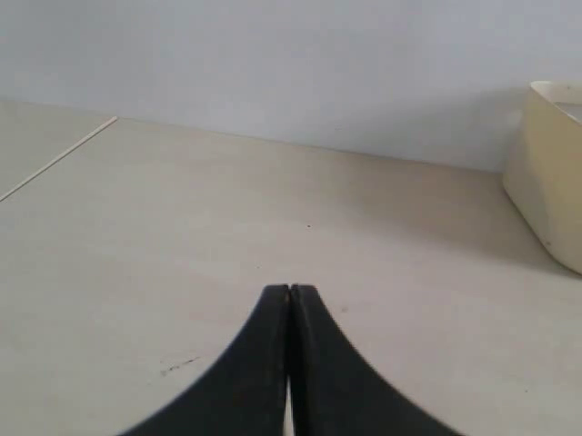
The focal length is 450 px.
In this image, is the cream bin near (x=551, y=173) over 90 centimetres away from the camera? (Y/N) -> N
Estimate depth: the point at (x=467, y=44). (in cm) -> 58.0
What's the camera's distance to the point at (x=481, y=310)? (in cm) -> 40.8
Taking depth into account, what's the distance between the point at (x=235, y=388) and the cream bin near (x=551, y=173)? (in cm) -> 51.9
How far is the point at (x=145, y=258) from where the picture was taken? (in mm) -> 426
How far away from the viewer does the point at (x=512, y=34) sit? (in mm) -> 566
